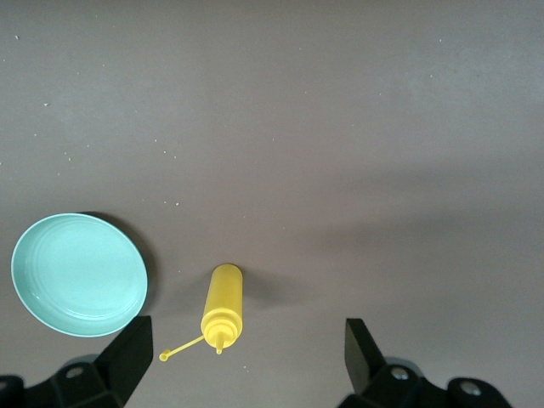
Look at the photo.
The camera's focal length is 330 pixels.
The yellow bottle at pixel (224, 303), left of the hand or right of it? Answer in a sentence.

With respect to the fingers, the yellow bottle at pixel (224, 303) is located on the left.

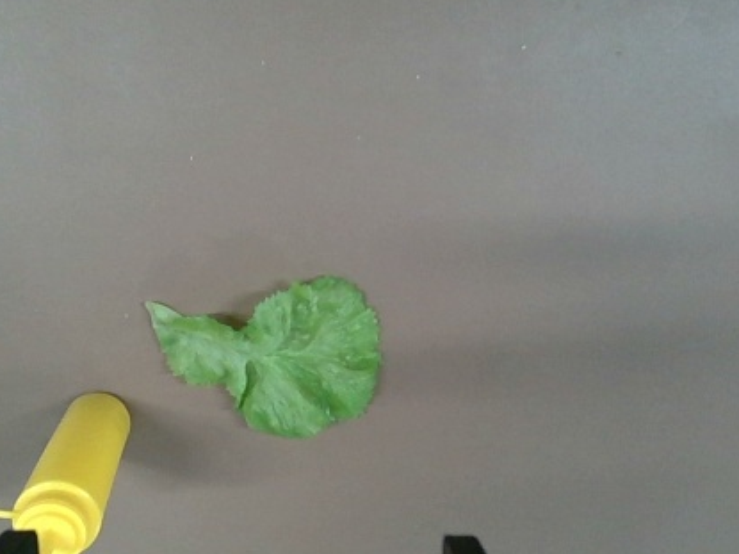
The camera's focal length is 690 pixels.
The yellow squeeze bottle at pixel (75, 476), left of the hand or right of it? Answer in a sentence.

With respect to the fingers, the yellow squeeze bottle at pixel (75, 476) is located on the left.

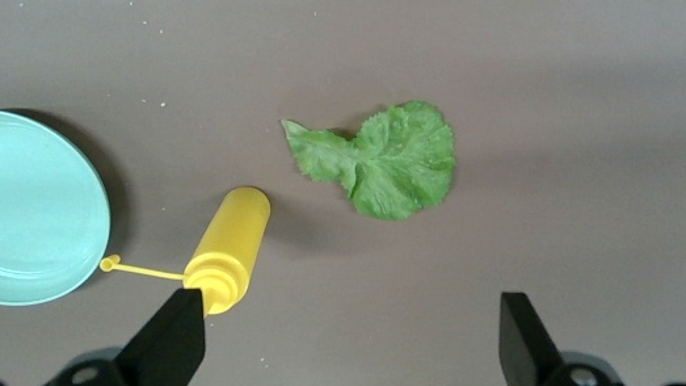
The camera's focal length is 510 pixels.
The yellow squeeze bottle at pixel (227, 252), left of the hand or right of it? Answer in a sentence.

With respect to the fingers, the yellow squeeze bottle at pixel (227, 252) is located on the left.

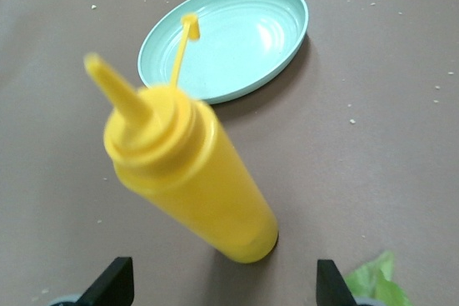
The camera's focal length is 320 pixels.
The bottle at pixel (198, 183), left of the hand or right of it? Answer in a sentence.

With respect to the fingers, the bottle at pixel (198, 183) is located on the left.

